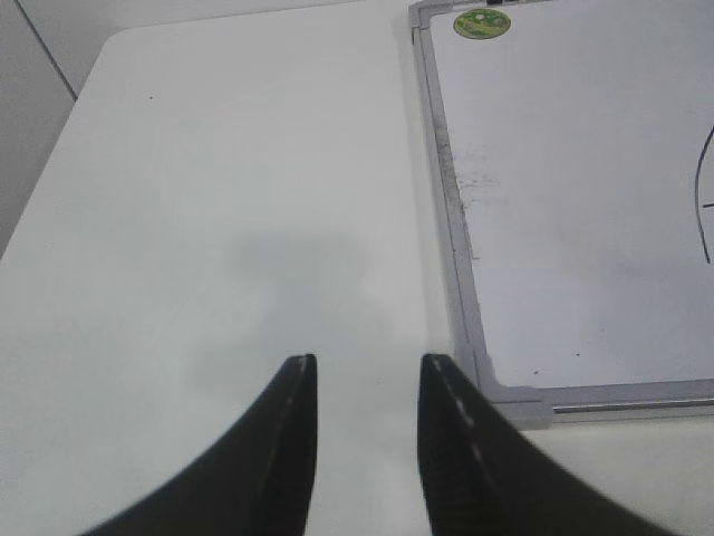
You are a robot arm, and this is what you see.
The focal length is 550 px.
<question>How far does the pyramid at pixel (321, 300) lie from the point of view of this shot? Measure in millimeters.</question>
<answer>I don't see any pyramid in this image.</answer>
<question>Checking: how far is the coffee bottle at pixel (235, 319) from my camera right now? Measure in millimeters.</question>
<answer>I don't see any coffee bottle in this image.</answer>
<question>If I'm looking through this camera, how far away is the surface at (587, 319)? Measure in millimeters.</question>
<answer>The camera sees the surface at (587, 319) at a depth of 336 mm.</answer>
